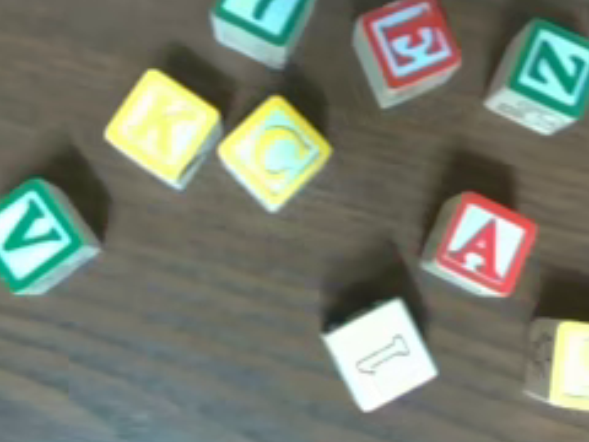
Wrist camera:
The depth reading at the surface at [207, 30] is 315 mm.
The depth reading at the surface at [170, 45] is 314 mm.
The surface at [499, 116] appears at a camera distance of 317 mm.
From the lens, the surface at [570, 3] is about 322 mm away.
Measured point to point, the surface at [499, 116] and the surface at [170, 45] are 133 mm apart.
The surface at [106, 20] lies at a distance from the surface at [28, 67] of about 35 mm.
